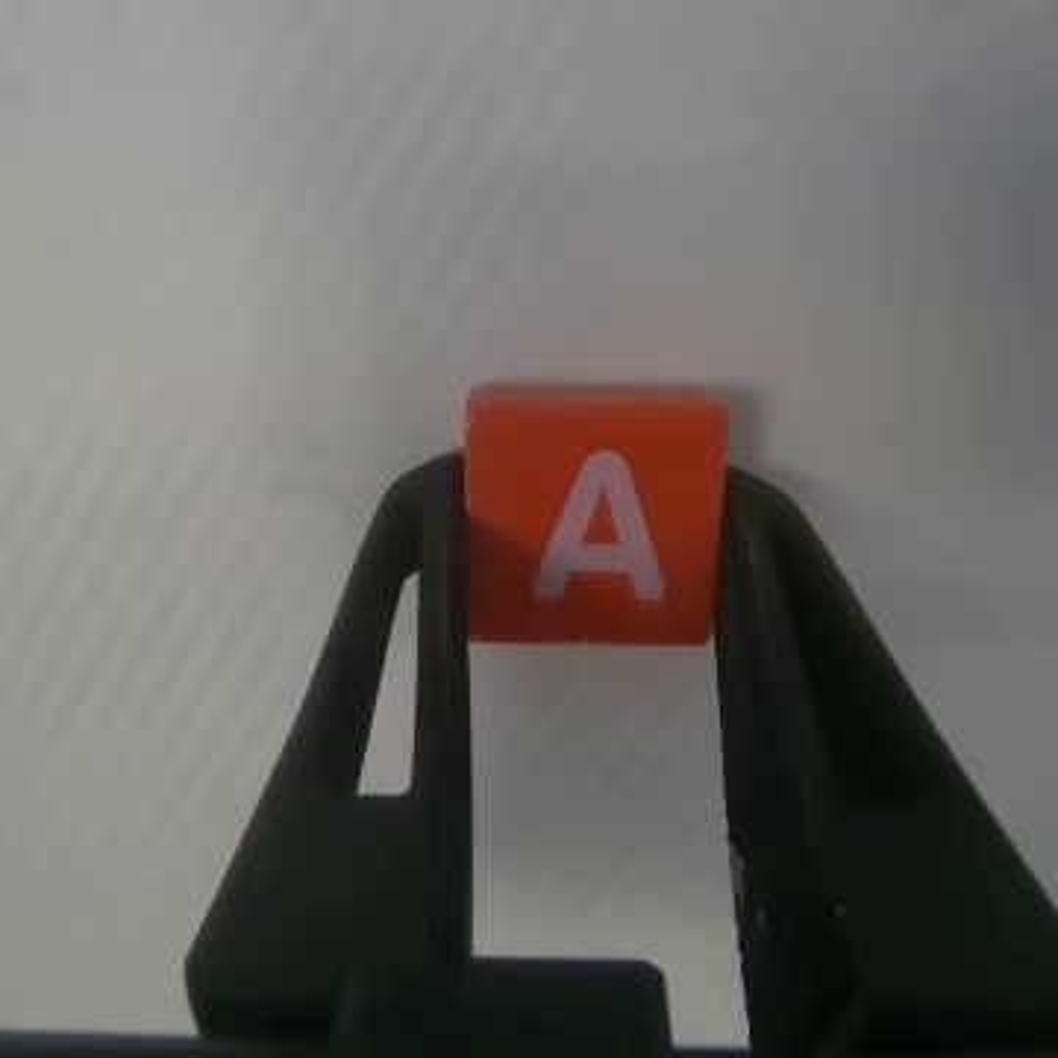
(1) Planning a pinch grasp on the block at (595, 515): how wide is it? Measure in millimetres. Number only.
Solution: 30
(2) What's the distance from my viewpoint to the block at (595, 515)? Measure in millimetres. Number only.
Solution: 112
